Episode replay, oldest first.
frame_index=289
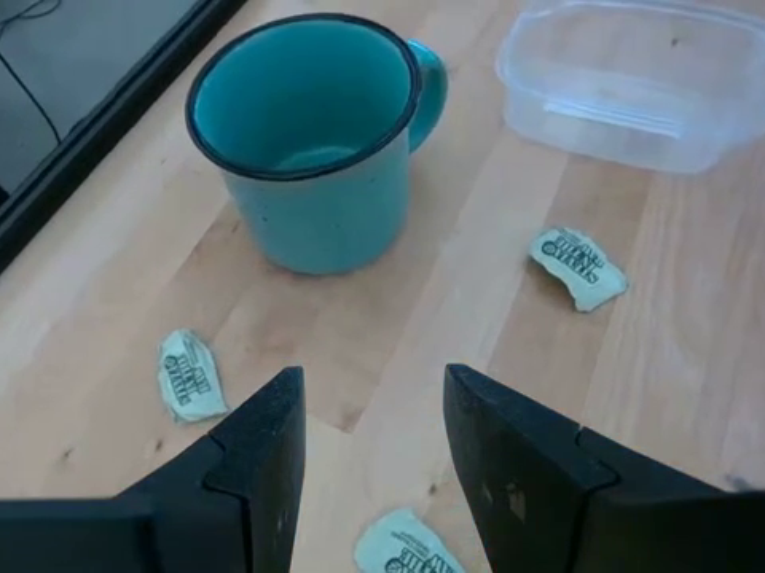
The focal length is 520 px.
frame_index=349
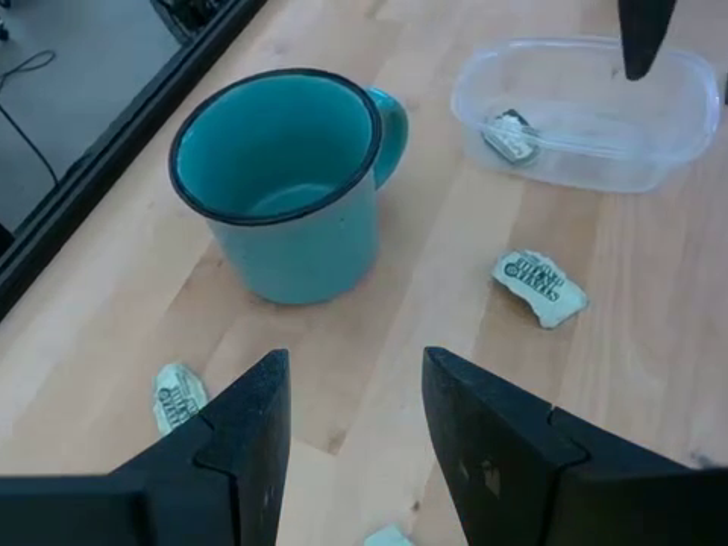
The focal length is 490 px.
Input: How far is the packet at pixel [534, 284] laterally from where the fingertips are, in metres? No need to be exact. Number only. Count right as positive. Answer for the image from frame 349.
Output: +0.12
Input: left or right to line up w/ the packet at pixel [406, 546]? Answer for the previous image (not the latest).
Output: right
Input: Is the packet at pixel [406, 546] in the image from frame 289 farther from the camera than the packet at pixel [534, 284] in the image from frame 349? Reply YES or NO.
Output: NO
